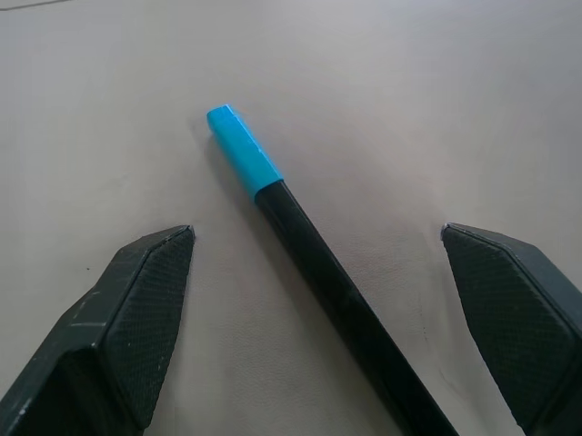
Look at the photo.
* **true width of the light-blue cap (centimetres):** 1
* **the light-blue cap z-depth (centimetres):** 11
